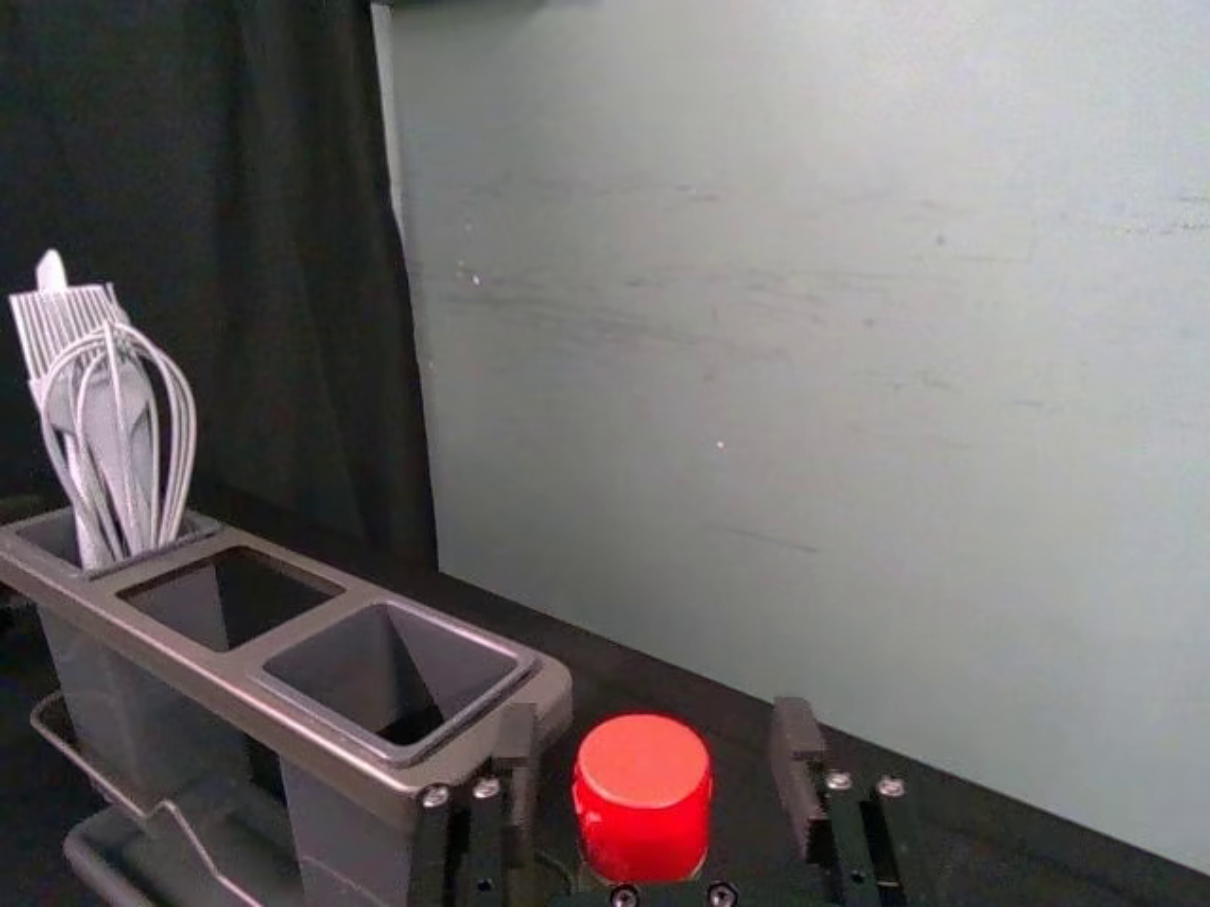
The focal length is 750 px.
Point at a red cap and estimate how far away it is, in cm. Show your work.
Pixel: (639, 788)
Opposite edges: (573, 798), (708, 798)
Size in the image = 708 − 573 = 135 px
Physical size ≈ 2.9 cm
Distance = focal length × physical size / size in the image = 750 × 2.9 / 135 = 16.1 cm
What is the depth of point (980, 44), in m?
0.538
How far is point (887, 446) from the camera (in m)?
0.661
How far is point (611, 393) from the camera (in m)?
0.813
